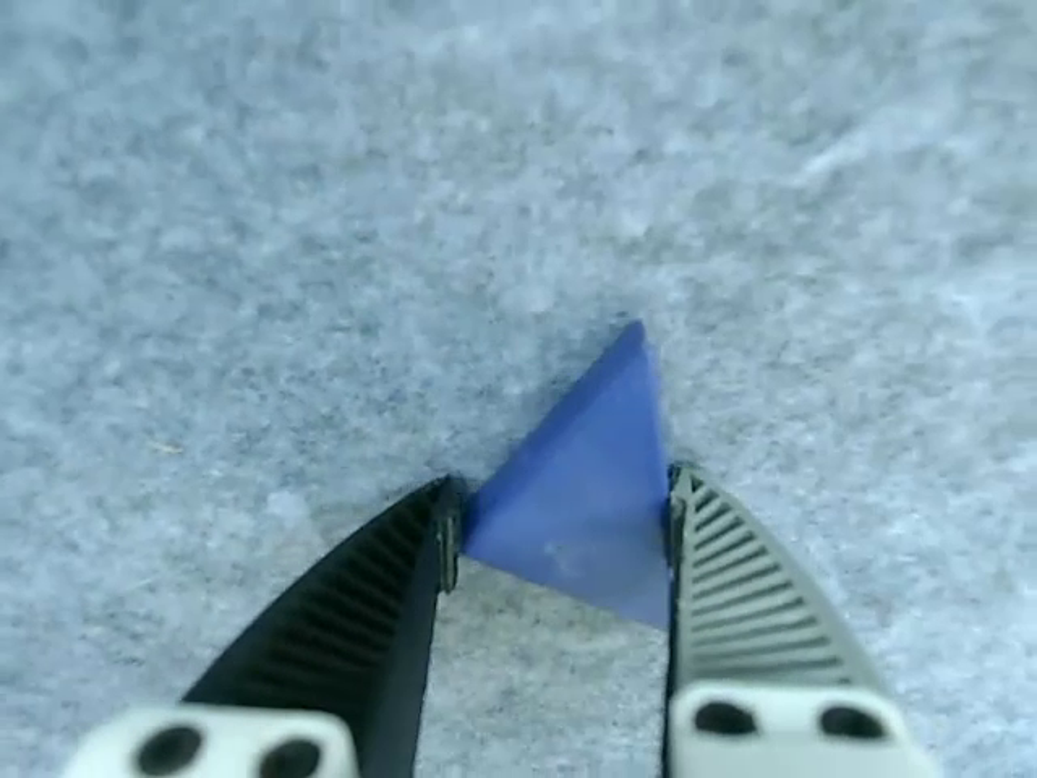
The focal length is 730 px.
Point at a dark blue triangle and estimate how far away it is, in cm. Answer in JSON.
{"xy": [579, 488], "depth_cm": 11.0}
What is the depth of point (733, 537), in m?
0.105
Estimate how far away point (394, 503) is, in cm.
11.8
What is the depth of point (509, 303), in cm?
9.6
